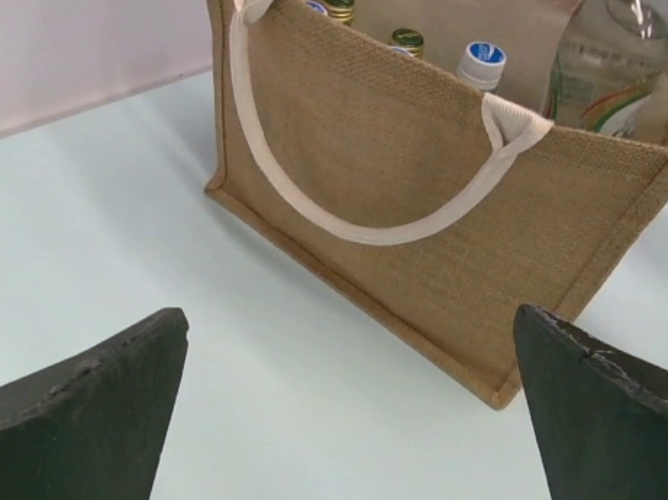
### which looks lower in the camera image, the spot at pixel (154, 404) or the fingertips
the spot at pixel (154, 404)

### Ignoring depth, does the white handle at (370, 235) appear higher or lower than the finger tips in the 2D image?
higher

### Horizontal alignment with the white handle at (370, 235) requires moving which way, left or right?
right

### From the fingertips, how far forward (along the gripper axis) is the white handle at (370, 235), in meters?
0.166

